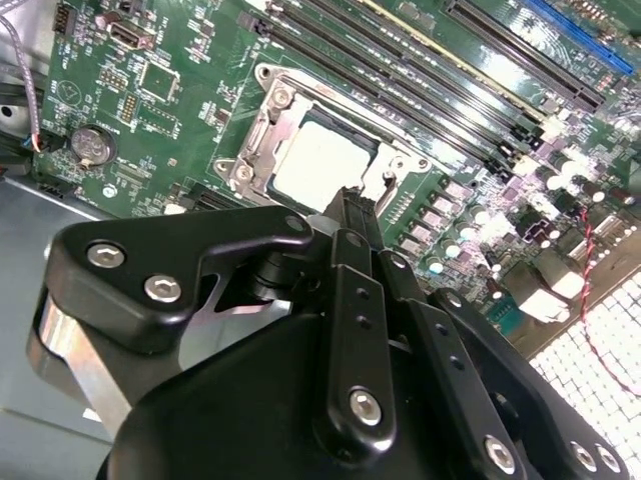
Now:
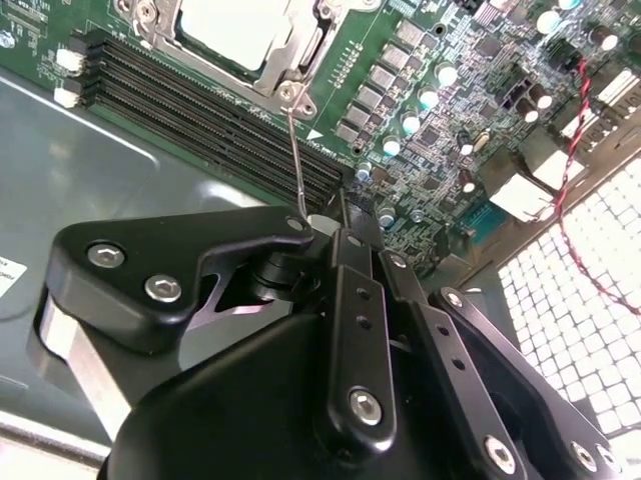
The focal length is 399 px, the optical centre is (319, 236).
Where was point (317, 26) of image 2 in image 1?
[384, 184]
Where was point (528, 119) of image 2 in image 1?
[543, 246]
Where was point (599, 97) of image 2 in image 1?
[594, 231]
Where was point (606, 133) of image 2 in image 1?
[601, 255]
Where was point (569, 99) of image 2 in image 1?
[569, 228]
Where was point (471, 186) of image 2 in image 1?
[498, 294]
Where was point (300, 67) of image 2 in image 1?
hidden
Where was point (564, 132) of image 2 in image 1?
[569, 254]
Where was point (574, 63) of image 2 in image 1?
[576, 211]
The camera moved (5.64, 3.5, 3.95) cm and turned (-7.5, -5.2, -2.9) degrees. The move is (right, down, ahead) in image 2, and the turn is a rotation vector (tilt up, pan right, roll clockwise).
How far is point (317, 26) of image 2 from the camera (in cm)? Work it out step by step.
Same point in image 1: (384, 184)
Lens distortion: small
Without the rotation = (384, 184) rotated by (7.5, 5.2, 2.9) degrees = (428, 133)
Disparity in x = 428 - 317 = 111 px
Pixels from centre = 428 - 319 = 109 px
Depth = (focal length * move right - pixels from centre * move ahead) / disparity = (399 * 5.64 - 109 * 3.95) / 111 = (2250.36 - 430.55) / 111 = 1819.81 / 111 = 16.4 cm
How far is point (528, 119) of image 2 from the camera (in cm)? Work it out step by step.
Same point in image 1: (543, 246)
Lens distortion: small
Without the rotation = (543, 246) rotated by (7.5, 5.2, 2.9) degrees = (595, 206)
Disparity in y = 206 - 119 = 87 px
Pixels from centre = 206 - 236 = -30 px
Depth = (focal length * move down - pixels from centre * move ahead) / disparity = (399 * 3.5 - (-30) * 3.95) / 87 = (1396.5 - (-118.5)) / 87 = 1515 / 87 = 17.4 cm
